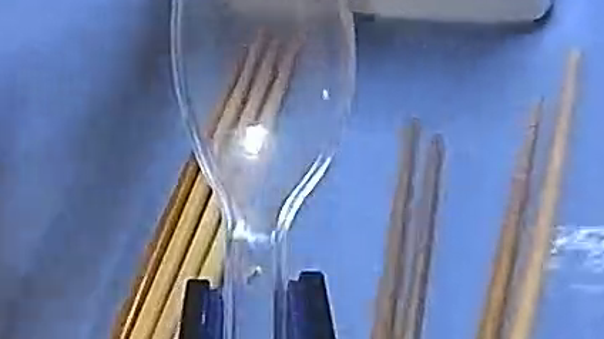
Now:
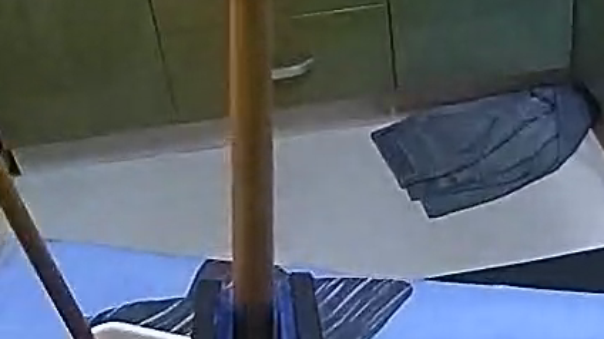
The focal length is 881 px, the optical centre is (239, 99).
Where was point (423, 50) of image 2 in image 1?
out of view
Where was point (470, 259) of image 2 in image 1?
out of view
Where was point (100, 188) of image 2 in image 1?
out of view
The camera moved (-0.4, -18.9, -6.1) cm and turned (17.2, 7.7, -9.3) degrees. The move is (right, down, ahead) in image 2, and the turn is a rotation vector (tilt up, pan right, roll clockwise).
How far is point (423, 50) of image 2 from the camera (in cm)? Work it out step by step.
Match in image 1: out of view, so can't triangulate
Depth ≈ 183.6 cm
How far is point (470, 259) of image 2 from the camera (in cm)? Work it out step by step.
Match in image 1: out of view, so can't triangulate
Depth ≈ 157.0 cm
